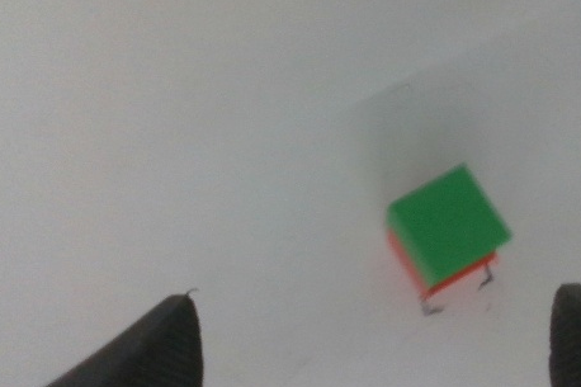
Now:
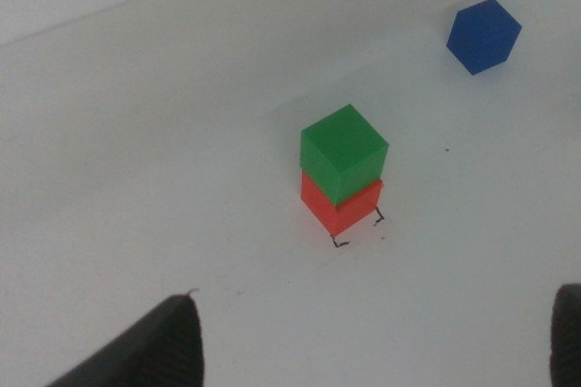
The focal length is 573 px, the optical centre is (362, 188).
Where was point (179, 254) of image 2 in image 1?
[232, 300]
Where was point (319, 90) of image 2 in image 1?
[429, 74]
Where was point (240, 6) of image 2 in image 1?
out of view
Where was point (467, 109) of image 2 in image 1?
out of view
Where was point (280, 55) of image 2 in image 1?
[384, 13]
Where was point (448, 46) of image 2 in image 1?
out of view
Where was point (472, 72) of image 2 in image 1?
out of view
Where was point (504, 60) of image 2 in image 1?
out of view
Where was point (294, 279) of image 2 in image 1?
[368, 354]
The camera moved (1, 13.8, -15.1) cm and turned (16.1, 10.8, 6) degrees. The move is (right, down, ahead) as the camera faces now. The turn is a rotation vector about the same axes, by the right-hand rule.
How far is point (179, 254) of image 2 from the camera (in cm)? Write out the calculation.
Match in image 1: (232, 300)
Lens distortion: small
Without the rotation = (232, 300) rotated by (-16.1, -10.8, -6) degrees = (114, 519)
Shift in y = 519 - 254 = 265 px
Pixels from centre = 519 - 188 = 331 px
Depth = (focal length * move down - pixels from centre * move ahead) / shift = (573 * 13.8 - 331 * (-15.1)) / 265 = (7907.4 - (-4998.1)) / 265 = 12905.5 / 265 = 48.7 cm
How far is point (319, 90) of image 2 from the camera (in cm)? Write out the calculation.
Match in image 1: (429, 74)
Lens distortion: small
Without the rotation = (429, 74) rotated by (-16.1, -10.8, -6) degrees = (316, 236)
Shift in y = 236 - 90 = 146 px
Pixels from centre = 236 - 188 = 48 px
Depth = (focal length * move down - pixels from centre * move ahead) / shift = (573 * 13.8 - 48 * (-15.1)) / 146 = (7907.4 - (-724.8)) / 146 = 8632.2 / 146 = 59.1 cm
